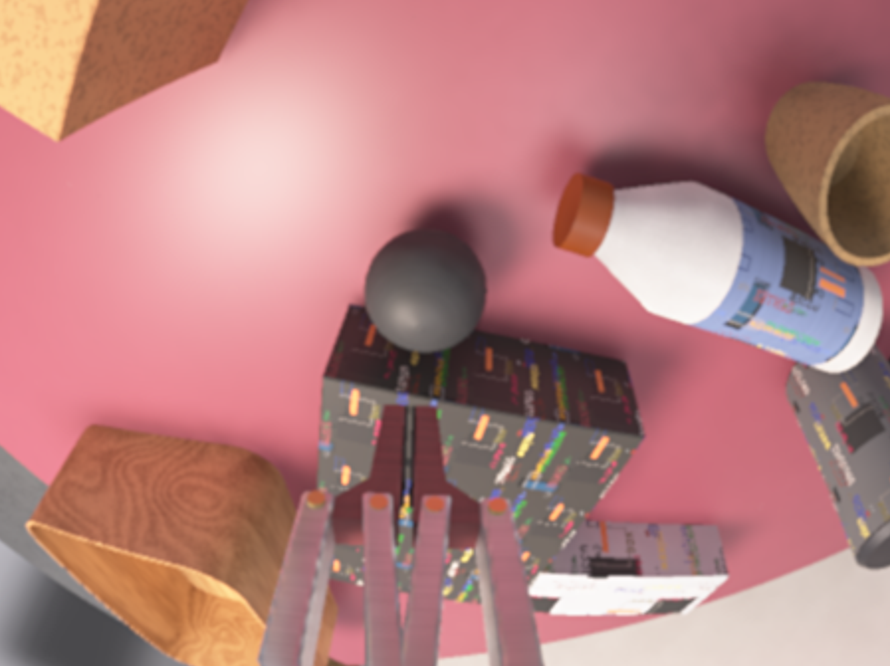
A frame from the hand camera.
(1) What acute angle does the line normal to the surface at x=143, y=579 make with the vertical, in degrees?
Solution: About 90°.
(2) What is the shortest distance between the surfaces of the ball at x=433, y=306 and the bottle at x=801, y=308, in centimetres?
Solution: About 3.1 centimeters.
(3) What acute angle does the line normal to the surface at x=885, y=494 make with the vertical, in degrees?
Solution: About 90°.
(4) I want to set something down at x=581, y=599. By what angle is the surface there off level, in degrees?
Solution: About 0°.
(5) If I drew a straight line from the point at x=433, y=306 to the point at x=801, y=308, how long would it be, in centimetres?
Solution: About 14.8 centimeters.
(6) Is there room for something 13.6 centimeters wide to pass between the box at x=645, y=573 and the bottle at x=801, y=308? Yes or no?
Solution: Yes.
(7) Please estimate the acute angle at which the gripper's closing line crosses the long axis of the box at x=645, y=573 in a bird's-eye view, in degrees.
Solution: About 2°.
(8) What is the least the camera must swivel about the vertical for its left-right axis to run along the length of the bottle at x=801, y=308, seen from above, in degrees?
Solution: About 15°.
